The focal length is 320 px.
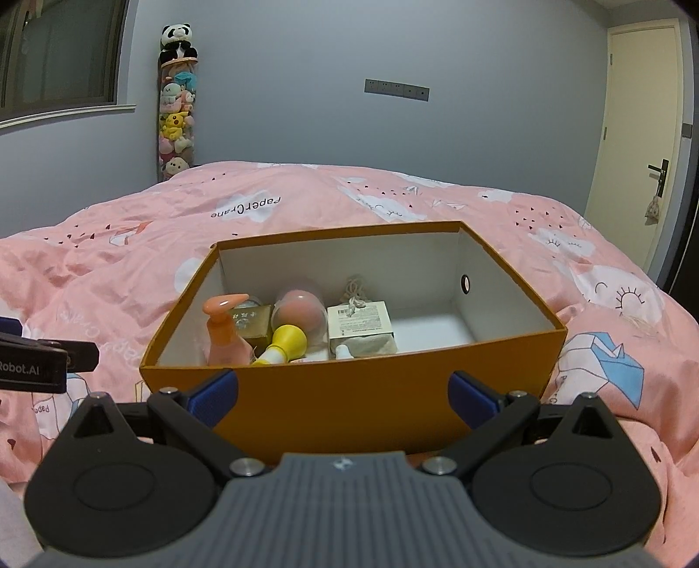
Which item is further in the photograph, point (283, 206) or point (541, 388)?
point (283, 206)

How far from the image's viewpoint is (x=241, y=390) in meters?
0.196

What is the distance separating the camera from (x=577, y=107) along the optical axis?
5.675 feet

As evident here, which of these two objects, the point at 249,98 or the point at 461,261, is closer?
the point at 461,261

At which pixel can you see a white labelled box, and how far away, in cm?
(361,323), 36.2 cm

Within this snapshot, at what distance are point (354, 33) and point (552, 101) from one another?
1512mm

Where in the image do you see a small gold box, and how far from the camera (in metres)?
(254, 323), 0.346 metres

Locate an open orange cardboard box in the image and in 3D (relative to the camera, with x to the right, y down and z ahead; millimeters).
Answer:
(350, 393), at (3, 63, 202)

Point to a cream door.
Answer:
(638,144)

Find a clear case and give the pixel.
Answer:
(299, 313)

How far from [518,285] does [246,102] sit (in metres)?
2.291

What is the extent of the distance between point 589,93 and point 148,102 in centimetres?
327.1

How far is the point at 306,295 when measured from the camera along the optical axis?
38.1cm

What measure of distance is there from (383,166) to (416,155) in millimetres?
246

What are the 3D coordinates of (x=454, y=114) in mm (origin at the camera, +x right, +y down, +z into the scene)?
(751, -1234, 1918)

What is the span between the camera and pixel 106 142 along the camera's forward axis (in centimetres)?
137.3

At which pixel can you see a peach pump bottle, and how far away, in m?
(225, 328), 0.285 m

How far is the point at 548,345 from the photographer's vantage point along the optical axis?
19.9cm

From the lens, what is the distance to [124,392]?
267 millimetres

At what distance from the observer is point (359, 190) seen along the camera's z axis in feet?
3.039

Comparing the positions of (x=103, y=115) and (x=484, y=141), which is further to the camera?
(x=484, y=141)

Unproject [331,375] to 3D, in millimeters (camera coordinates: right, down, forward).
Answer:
(-8, 49, 194)

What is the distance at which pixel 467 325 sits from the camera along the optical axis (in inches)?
15.23
